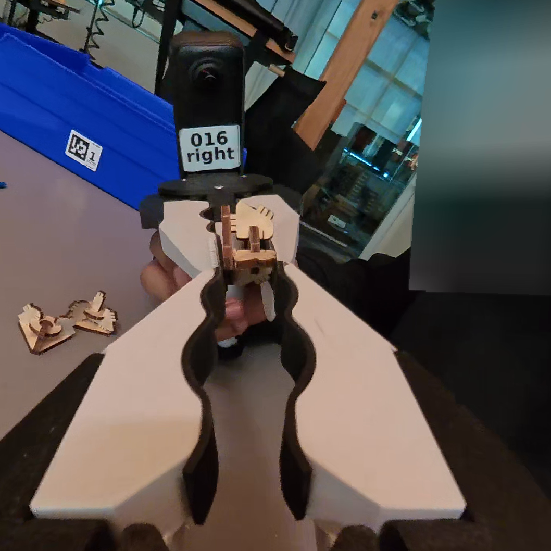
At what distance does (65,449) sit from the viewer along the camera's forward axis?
6.8 cm

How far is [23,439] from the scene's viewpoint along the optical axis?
70 mm

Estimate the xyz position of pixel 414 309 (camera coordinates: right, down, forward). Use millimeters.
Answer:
(110, 30, 341)

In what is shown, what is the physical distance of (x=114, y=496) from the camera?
6.1 cm

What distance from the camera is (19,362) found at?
21.8cm

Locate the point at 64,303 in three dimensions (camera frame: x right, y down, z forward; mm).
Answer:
(-147, 21, 283)

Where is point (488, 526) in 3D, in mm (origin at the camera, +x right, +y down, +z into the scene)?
(31, 37, 60)

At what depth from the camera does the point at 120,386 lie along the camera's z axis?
3.24 inches

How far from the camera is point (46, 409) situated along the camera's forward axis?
0.076 metres

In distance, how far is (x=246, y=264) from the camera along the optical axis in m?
0.143

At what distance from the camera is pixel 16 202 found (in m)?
0.366

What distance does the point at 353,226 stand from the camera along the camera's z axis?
5.043 metres
